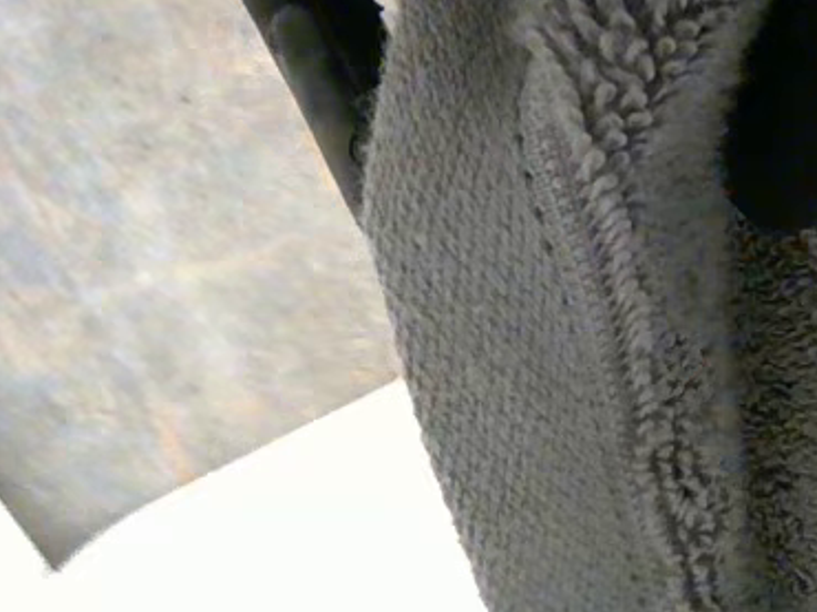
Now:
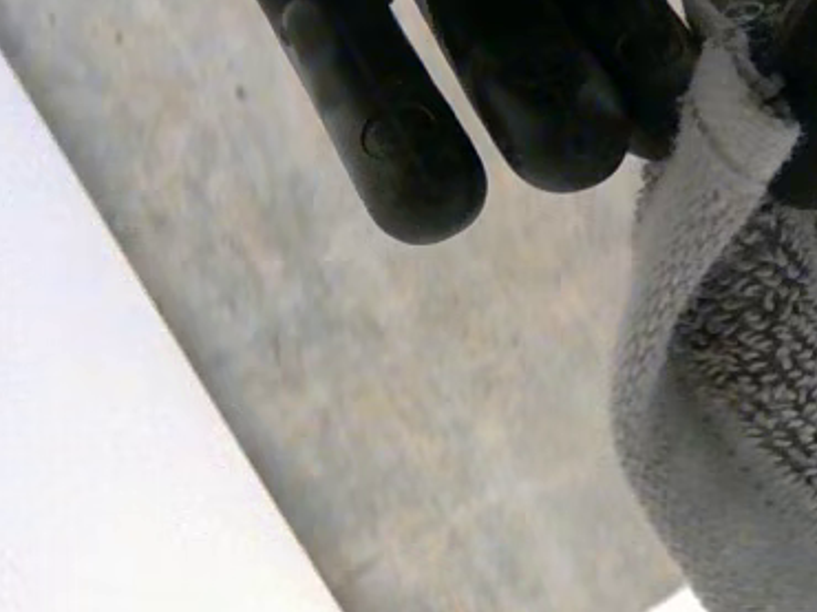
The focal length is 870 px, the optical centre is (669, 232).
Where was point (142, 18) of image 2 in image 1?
out of view
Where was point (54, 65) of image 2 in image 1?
out of view
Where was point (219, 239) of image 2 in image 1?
out of view
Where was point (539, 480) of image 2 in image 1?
[206, 265]
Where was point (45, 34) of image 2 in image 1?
out of view
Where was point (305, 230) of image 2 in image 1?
out of view
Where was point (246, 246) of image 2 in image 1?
out of view
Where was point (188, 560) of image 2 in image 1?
out of view
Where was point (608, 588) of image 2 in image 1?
[282, 390]
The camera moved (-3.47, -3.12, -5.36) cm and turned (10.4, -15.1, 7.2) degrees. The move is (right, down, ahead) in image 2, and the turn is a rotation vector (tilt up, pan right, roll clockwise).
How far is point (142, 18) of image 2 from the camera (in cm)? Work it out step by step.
Match in image 1: out of view, so can't triangulate
Depth by eye ≈ 60.0 cm
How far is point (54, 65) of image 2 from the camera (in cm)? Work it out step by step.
Match in image 1: out of view, so can't triangulate
Depth by eye ≈ 59.4 cm
